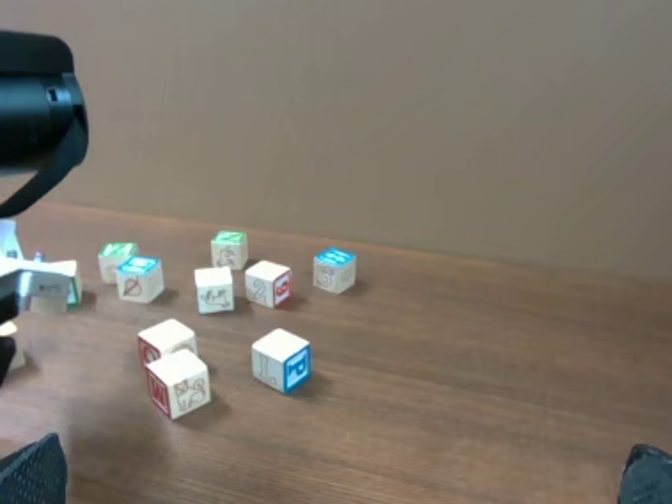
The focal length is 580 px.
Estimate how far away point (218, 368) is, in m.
0.425
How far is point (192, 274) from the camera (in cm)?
56.4
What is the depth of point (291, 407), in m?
0.389
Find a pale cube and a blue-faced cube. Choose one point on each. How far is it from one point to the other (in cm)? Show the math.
Pale cube: at (178, 371), depth: about 37.2 cm
Blue-faced cube: at (281, 350), depth: about 39.9 cm
Gap in the image plane: about 6.5 cm
Depth gap = 39.9 - 37.2 = 2.7 cm
Distance = sqrt(gap in the image plane^2 + depth gap^2) = sqrt(6.5^2 + 2.7^2) = 7.0 cm
